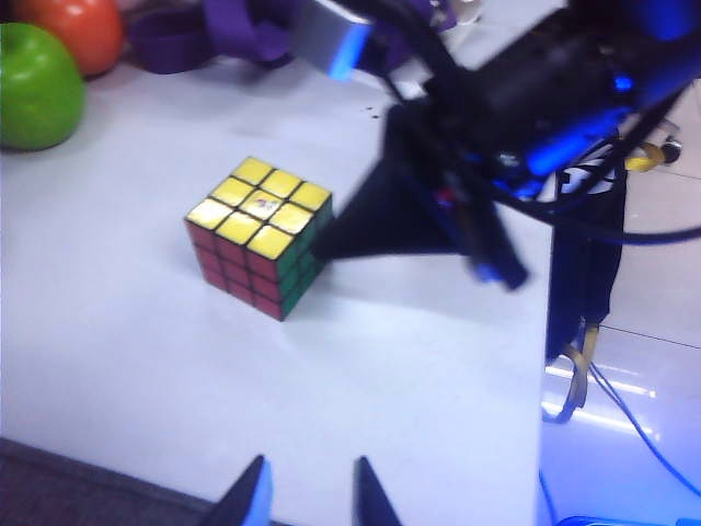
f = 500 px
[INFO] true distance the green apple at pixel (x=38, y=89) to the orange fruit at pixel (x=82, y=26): 0.076 meters
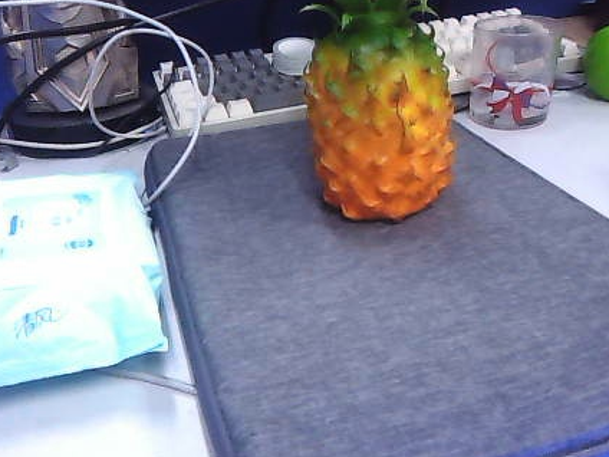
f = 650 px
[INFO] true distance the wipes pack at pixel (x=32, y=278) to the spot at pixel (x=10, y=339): 0.037 meters
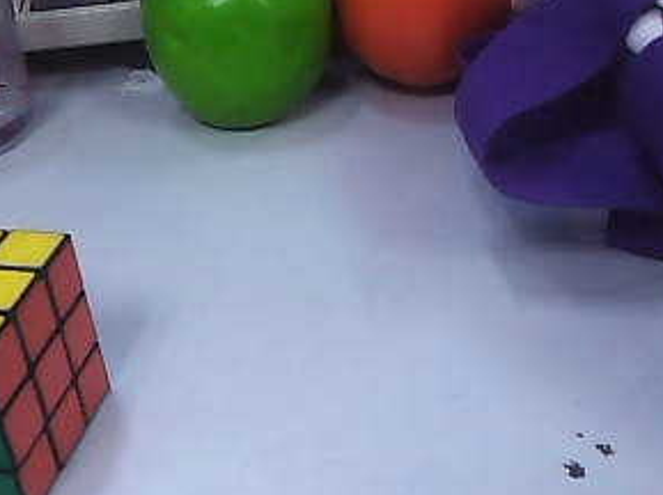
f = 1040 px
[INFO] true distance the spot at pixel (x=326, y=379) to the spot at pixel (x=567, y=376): 0.071 meters
